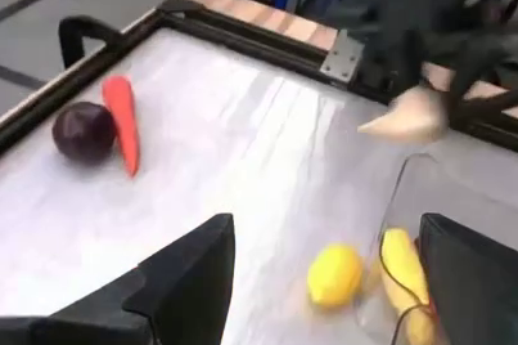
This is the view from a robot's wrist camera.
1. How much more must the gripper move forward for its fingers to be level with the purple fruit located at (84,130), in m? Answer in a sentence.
Moving straight along its axis, the tool tip reaches the level of the purple fruit located at (84,130) after 0.337 m.
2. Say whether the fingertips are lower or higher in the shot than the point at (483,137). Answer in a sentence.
In the shot, the fingertips appear lower than the point at (483,137).
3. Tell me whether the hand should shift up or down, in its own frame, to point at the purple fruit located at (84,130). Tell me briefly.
Go down.
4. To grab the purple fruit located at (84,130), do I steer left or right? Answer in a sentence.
Aligning the TCP with the purple fruit located at (84,130) requires a shift to the left.
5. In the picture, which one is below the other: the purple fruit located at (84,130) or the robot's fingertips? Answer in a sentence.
The robot's fingertips appear below the purple fruit located at (84,130) in the picture.
